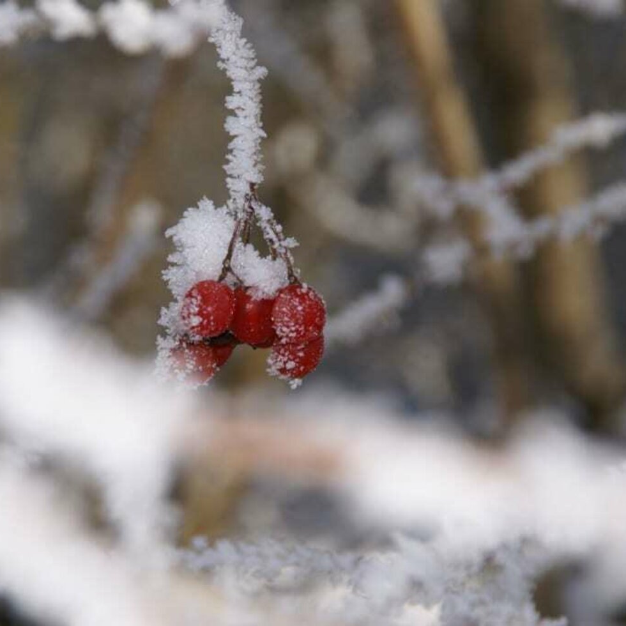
estimated width of the clump of snow on berry seen at [198, 246] (centimetres) = 1.0
the frost-covered stem seen at [273, 235] major axis length (centimetres) = 1.7
